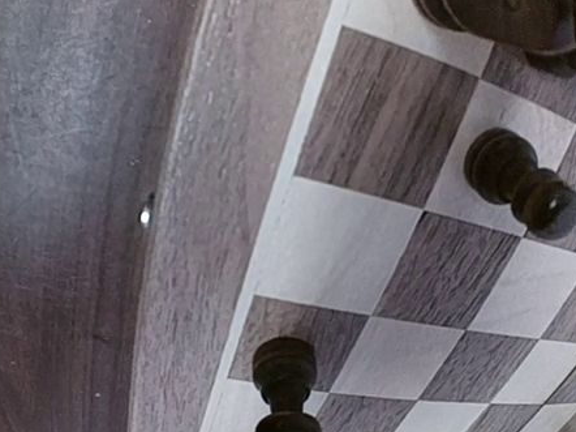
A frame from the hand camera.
Q1. What's the range from the camera to point 399,208?
A. 9.2 cm
B. 16.1 cm
C. 5.3 cm
A1. A

Q2. does point 327,430 exceed 10 cm in distance from the camera
A. No
B. Yes
A2. B

Q3. What's the z-distance of point 184,251 from the camera?
A. 4.8 cm
B. 9.4 cm
A3. B

Q4. how far between point 78,110 and point 327,430
A. 1.4 cm
B. 2.8 cm
C. 11.8 cm
D. 5.8 cm
A4. C

Q5. What depth does the camera see point 48,346 at?
A. 6.4 cm
B. 13.7 cm
C. 3.0 cm
A5. B

Q6. Point 399,208 from point 184,251, distance?
A. 2.2 cm
B. 4.7 cm
A6. B

